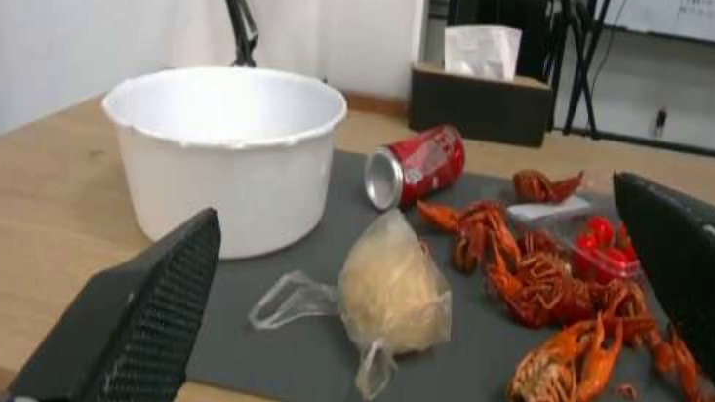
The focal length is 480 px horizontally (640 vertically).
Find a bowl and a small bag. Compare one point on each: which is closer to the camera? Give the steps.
Bowl: at (265, 115), depth ≈ 58.7 cm
Small bag: at (392, 299), depth ≈ 32.5 cm
Depths: 32.5 < 58.7
Closer: small bag
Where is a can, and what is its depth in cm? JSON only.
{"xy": [409, 169], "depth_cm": 54.1}
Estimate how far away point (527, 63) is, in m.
2.703
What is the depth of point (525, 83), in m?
0.775
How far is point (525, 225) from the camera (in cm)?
50.6
